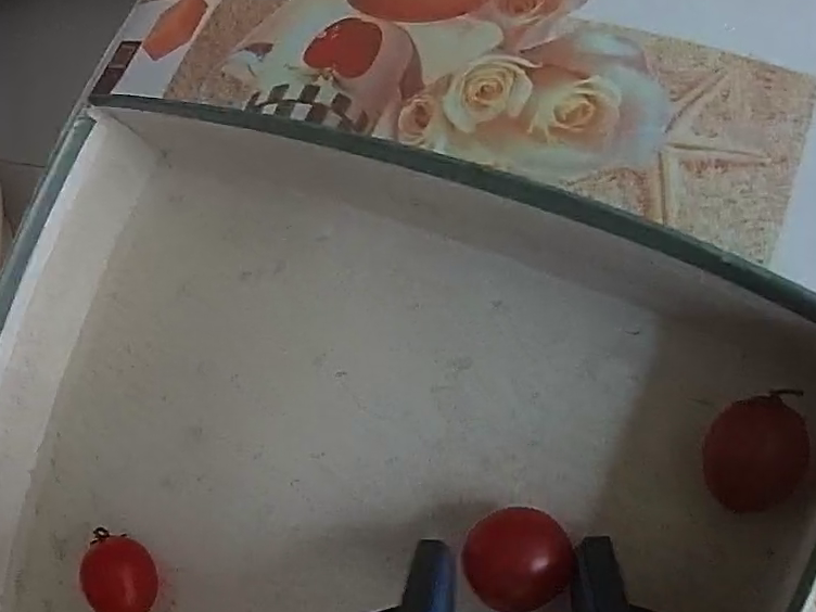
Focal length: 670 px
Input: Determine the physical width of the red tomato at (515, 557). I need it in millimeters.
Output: Approx. 20 mm
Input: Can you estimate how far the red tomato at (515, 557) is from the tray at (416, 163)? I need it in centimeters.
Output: Approx. 7.5 cm
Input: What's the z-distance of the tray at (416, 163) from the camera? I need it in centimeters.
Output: Approx. 12.0 cm
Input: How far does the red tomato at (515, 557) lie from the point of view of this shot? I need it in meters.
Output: Approx. 0.114 m
